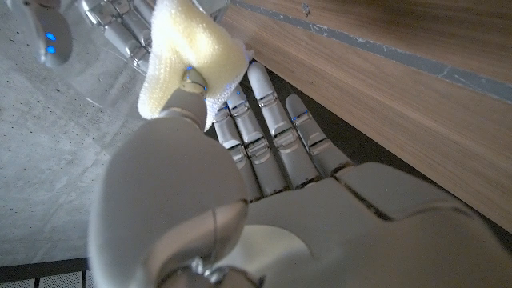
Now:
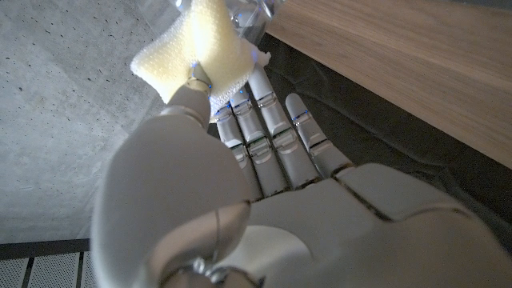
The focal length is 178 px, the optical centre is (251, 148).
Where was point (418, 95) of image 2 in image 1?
[373, 124]
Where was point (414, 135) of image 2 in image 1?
[372, 157]
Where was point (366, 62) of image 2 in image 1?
[330, 91]
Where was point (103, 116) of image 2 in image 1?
[72, 128]
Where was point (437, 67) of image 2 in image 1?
[383, 104]
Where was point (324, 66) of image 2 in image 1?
[297, 89]
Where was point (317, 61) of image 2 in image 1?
[291, 84]
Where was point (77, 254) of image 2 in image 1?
[31, 280]
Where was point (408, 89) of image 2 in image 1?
[364, 118]
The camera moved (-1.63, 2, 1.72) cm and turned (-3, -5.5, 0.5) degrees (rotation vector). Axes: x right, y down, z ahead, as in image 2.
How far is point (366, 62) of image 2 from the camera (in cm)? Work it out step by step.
In image 1: (330, 91)
Lens distortion: small, but non-square pixels can throw off triangulation
Estimated depth ~ 35.4 cm
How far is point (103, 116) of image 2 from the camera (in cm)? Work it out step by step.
In image 1: (72, 128)
Lens distortion: small
Corrected for the turn = (72, 128) rotated by (3, 5.5, -0.5) degrees = (102, 122)
Parallax in y = 122 - 116 = 6 px, too small to triangulate
Estimated depth ~ 74.7 cm
